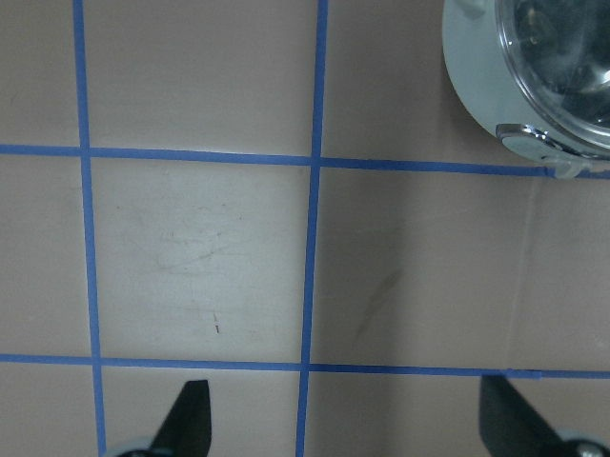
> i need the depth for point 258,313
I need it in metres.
That's 0.491 m.
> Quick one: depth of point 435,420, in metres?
Looks like 0.526 m.
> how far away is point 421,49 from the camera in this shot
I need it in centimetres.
43.7 cm.
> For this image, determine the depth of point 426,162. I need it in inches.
It's roughly 18.1 in from the lens.
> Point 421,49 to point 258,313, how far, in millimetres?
~323 mm
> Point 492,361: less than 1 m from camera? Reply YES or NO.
YES.
